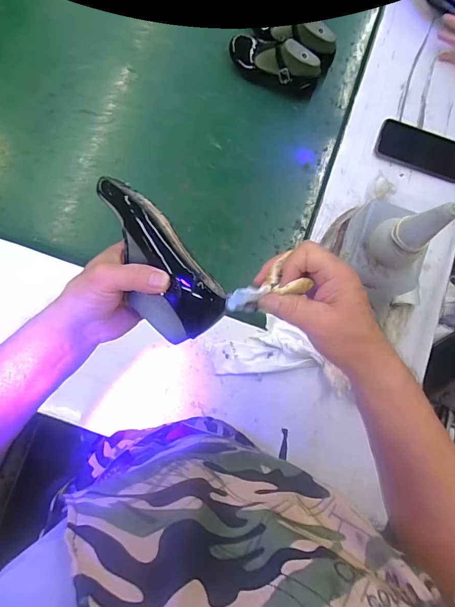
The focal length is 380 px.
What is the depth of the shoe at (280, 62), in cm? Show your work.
Edges: (229, 45), (320, 78)
Real size across the view ≈ 18.5 cm
Size in pixels = sqrt((320 - 229)^2 + (78 - 45)^2) = 97 px
Distance = focal length * real size / size in pixels = 380 * 18.5 / 97 = 72.5 cm
